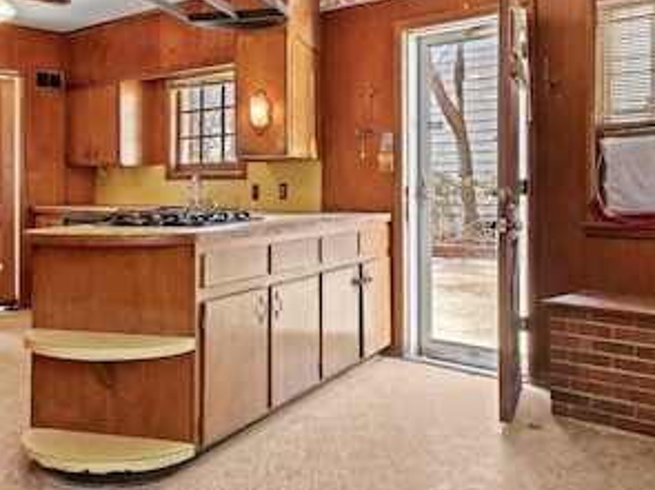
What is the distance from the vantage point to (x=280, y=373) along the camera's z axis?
3.43 meters

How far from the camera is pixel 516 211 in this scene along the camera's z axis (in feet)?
11.1

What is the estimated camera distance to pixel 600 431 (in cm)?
330

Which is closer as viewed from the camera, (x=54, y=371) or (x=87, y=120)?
(x=54, y=371)

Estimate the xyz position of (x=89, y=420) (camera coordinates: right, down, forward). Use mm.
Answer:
(-981, 712, 2906)

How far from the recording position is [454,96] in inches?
173

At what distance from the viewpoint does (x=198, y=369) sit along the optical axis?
281 cm

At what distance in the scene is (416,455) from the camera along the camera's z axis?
9.91ft

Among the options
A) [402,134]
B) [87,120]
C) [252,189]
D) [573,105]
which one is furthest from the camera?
[87,120]

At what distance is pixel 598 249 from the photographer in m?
3.73

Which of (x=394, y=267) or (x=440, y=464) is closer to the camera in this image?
(x=440, y=464)

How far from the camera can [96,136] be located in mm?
6181

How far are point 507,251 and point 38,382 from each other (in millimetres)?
2170

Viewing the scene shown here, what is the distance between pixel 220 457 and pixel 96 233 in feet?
3.52

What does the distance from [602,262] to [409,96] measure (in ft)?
5.21

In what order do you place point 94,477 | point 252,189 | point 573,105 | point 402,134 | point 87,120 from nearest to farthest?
point 94,477 → point 573,105 → point 402,134 → point 252,189 → point 87,120

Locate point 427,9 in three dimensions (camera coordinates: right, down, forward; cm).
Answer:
(63, -151, 429)

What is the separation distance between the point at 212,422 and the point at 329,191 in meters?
2.23

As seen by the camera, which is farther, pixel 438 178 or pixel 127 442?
pixel 438 178

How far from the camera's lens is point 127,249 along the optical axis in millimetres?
2817

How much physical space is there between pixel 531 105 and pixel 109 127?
12.5ft

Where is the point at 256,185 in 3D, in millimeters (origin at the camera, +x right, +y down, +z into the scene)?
(-542, -469, 5215)

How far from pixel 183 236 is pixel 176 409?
2.27 feet
